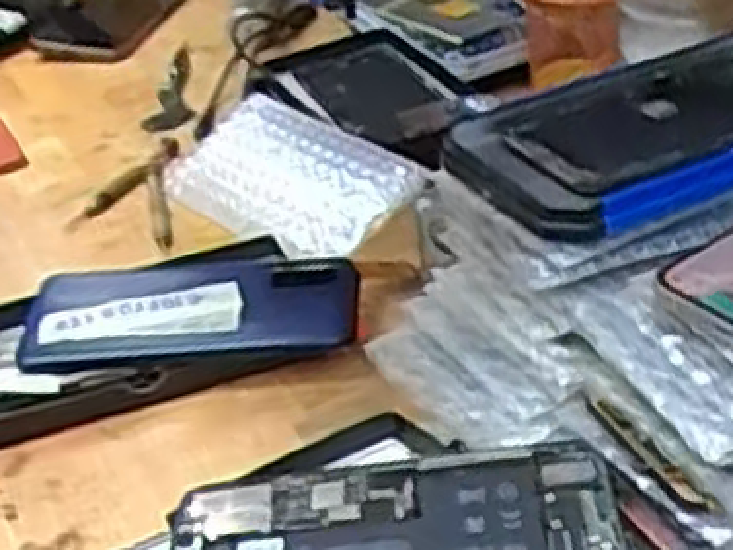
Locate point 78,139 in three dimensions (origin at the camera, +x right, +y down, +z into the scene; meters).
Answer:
(-0.189, -0.089, 0.845)

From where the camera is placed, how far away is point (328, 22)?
97.4 cm

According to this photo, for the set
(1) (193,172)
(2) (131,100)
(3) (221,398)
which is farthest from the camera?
(2) (131,100)

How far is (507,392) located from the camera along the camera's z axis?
0.483m

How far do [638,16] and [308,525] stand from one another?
0.371 metres

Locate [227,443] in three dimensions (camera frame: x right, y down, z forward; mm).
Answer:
(-63, 76, 574)

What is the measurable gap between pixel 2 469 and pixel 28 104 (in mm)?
397

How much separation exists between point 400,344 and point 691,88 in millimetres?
163

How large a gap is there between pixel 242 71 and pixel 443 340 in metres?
0.418

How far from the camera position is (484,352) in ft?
1.631

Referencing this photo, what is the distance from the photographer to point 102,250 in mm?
745

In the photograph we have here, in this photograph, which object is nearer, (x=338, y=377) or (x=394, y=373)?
(x=394, y=373)

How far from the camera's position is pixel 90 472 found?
1.848 feet

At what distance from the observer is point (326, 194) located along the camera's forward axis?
2.299ft

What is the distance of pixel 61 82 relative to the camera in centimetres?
90.4

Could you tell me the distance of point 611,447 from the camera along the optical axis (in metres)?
0.449

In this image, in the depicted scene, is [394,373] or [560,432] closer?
[560,432]

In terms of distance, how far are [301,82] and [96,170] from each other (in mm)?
146

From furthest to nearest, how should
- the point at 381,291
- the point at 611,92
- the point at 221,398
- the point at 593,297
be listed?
the point at 381,291, the point at 221,398, the point at 611,92, the point at 593,297

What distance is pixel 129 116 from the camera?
0.876m

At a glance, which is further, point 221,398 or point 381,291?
point 381,291

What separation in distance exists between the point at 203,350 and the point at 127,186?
19.8 centimetres

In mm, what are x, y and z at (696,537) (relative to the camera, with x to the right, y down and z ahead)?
(111, 89, 418)
